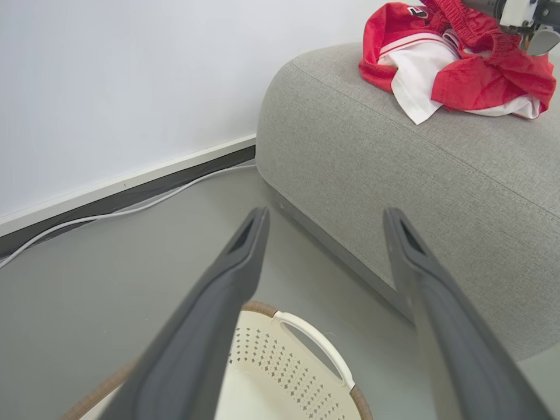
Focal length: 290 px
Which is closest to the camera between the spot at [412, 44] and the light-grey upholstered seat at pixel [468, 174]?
The light-grey upholstered seat at pixel [468, 174]
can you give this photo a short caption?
robot gripper above a laundry basket near a grey sofa
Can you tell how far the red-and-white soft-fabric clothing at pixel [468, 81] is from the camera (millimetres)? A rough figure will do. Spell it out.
Two hundred seventy-nine millimetres
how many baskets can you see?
one
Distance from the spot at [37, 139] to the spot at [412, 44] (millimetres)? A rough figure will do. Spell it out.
Five hundred six millimetres
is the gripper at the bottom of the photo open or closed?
open
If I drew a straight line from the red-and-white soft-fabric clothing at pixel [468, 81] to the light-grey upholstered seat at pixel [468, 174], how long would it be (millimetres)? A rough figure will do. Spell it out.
One hundred three millimetres
